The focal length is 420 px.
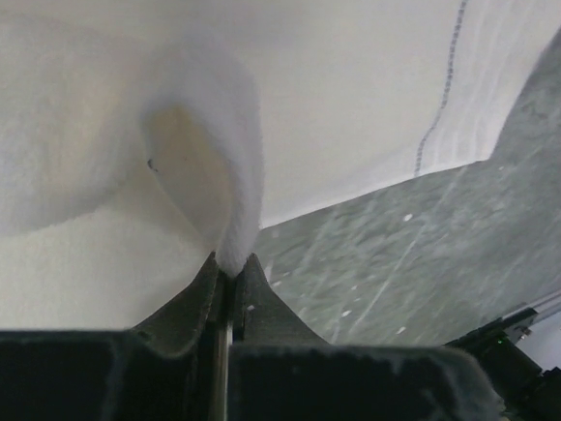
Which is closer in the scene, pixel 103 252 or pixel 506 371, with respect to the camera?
pixel 103 252

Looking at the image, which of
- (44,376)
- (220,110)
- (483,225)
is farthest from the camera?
(483,225)

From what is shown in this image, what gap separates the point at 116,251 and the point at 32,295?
0.04 metres

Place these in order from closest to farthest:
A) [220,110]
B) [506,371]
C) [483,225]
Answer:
[220,110] < [483,225] < [506,371]

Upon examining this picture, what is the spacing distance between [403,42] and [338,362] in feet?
0.69

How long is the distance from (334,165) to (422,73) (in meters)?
0.07

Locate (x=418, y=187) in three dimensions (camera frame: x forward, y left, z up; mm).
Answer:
(299, -96, 16)

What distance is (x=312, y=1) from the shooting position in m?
0.17

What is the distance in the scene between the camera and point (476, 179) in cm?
33.5

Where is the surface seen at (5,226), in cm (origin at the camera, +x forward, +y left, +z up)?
(16.1, 11.2, -0.7)

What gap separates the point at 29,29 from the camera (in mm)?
131

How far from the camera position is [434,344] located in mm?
499

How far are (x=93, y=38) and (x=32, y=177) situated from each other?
0.191ft

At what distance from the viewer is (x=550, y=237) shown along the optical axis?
49.6cm

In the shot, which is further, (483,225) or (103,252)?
(483,225)

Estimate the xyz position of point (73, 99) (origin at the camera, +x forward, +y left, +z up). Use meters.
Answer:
(0.149, 0.077, 0.041)

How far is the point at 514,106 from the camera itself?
0.31 meters

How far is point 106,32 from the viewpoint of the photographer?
0.469 feet

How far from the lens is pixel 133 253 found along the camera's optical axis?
0.667ft

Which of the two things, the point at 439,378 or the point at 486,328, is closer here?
the point at 439,378

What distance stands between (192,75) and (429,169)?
18.6 cm

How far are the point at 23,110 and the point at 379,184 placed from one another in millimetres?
202

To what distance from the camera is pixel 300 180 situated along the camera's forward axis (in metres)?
0.23
